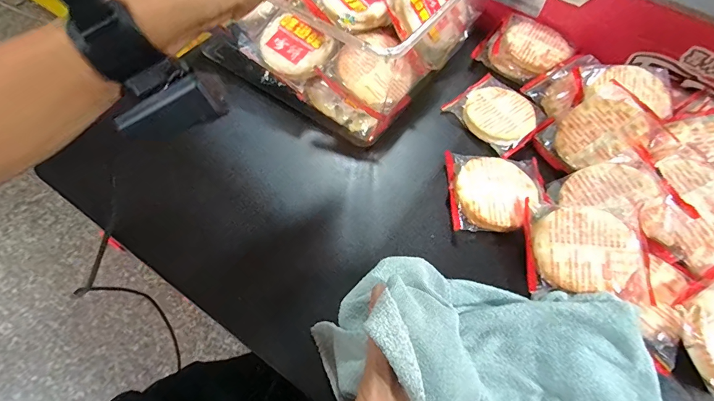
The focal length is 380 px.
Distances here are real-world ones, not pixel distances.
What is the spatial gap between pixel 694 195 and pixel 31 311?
1.354m

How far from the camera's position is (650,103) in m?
0.403

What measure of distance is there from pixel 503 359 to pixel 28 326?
1182 millimetres

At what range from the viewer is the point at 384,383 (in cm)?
24.2

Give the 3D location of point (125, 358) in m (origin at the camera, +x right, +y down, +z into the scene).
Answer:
(-0.582, 0.396, 0.964)

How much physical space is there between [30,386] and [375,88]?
43.22 inches

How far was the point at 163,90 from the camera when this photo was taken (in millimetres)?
252

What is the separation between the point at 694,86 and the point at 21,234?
1.529 metres

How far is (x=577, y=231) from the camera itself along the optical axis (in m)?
0.337

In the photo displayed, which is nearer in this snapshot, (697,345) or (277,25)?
(697,345)

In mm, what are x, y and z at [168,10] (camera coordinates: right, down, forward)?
(-109, -110, 222)

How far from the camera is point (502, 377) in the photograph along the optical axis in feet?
0.986

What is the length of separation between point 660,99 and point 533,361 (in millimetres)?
310

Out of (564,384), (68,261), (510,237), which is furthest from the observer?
(68,261)

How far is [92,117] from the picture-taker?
25.8cm

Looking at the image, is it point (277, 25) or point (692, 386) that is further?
point (277, 25)

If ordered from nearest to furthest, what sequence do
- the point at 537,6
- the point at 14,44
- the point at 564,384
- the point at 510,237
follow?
the point at 14,44
the point at 564,384
the point at 510,237
the point at 537,6

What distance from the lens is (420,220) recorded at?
380 millimetres

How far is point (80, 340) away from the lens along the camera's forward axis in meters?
0.972

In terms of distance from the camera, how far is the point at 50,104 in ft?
0.752

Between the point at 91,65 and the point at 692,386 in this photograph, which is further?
the point at 692,386

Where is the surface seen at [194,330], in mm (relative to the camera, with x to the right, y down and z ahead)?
(-428, 342, 1011)
